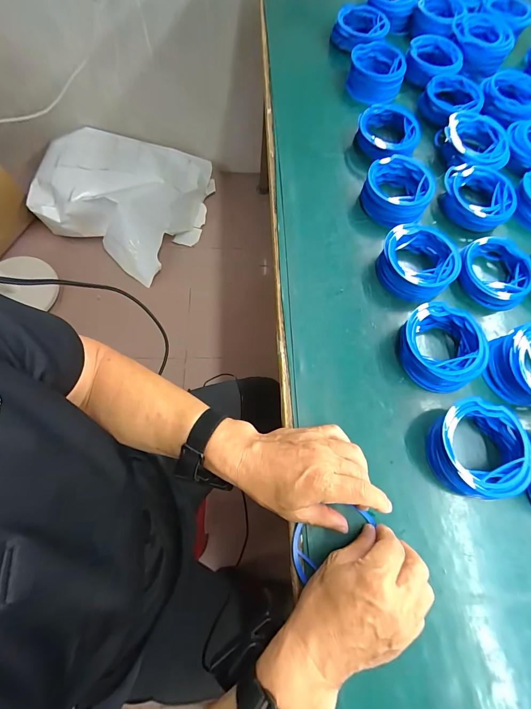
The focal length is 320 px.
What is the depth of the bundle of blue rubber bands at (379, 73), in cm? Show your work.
Opposite edges: (375, 41), (375, 103)
Actual span ≈ 11.6 cm
Span in the image = 103 - 41 = 62 px
Distance = focal length × actual span / span in the image = 320 × 11.6 / 62 = 59.9 cm
